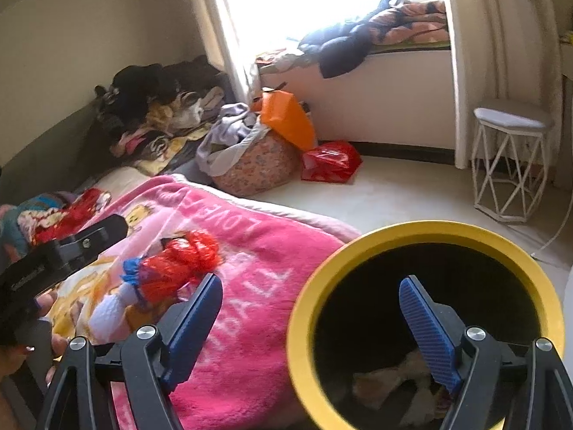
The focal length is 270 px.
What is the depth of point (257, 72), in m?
1.777
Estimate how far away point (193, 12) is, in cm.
148.2
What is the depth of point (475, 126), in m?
0.928
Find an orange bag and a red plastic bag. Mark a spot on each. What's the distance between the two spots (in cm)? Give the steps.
Orange bag: at (283, 113), depth ≈ 148.7 cm
Red plastic bag: at (333, 162), depth ≈ 150.8 cm
Offset in the image plane ≈ 41.5 cm
Depth offset = 150.8 - 148.7 = 2.1 cm
Total distance = √(offset in the image plane² + depth offset²) = √(41.5² + 2.1²) = 41.6 cm
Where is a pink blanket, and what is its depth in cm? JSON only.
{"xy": [237, 387], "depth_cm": 22.5}
